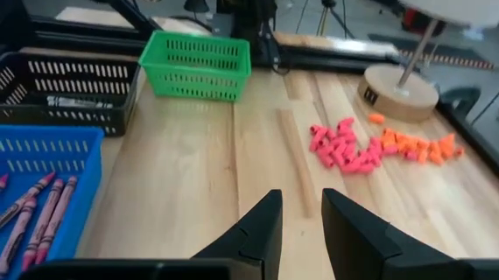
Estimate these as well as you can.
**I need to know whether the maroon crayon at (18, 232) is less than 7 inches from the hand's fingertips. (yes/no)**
no

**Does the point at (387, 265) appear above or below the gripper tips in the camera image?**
below

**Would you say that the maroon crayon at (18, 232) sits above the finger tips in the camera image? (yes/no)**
no

